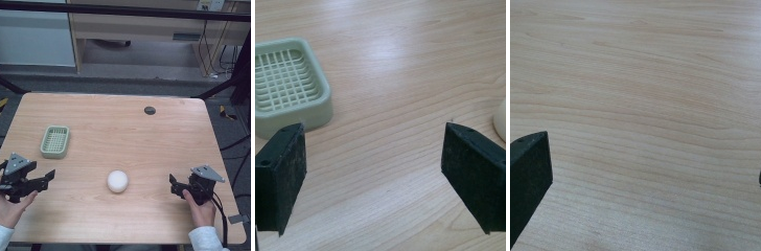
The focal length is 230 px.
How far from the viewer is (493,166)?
0.075 metres

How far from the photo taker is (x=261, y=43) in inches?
10.18

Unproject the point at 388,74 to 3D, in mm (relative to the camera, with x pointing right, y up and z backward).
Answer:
(9, 68, -306)

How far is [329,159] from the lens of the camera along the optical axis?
0.216 m

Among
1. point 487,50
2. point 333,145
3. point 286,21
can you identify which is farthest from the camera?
point 487,50

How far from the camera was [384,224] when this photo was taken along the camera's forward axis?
0.189 m

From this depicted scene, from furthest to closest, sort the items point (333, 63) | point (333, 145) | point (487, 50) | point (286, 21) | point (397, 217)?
point (487, 50)
point (286, 21)
point (333, 63)
point (333, 145)
point (397, 217)

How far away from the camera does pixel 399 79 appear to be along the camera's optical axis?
303 mm

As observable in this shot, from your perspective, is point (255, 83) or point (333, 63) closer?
point (255, 83)

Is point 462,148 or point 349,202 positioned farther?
point 349,202

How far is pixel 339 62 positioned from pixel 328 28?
0.285ft

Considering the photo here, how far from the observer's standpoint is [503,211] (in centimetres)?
7.5

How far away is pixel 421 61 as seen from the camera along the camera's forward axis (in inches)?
13.19

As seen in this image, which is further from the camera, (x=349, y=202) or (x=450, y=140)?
(x=349, y=202)

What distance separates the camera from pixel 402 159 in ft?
0.753

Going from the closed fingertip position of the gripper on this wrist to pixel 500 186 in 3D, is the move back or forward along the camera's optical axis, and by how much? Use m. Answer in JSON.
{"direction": "back", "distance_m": 0.041}

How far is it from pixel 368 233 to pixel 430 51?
274mm

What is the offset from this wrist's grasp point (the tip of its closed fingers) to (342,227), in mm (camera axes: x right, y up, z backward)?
(-25, -75, -67)

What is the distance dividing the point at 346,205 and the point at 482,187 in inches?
5.39

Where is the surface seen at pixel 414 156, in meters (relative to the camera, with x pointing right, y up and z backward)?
(0.033, -0.031, -0.234)

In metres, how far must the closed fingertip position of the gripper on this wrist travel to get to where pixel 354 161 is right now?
0.111

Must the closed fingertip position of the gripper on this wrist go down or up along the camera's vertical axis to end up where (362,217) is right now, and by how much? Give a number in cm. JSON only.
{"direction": "down", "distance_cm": 7.0}

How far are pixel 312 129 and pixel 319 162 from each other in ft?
0.133

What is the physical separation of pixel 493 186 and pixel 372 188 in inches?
5.59

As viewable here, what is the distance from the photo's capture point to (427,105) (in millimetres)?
282

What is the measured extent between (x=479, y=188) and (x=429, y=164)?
151 millimetres

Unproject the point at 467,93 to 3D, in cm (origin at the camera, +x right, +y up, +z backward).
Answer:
(11.0, 4.1, -30.6)
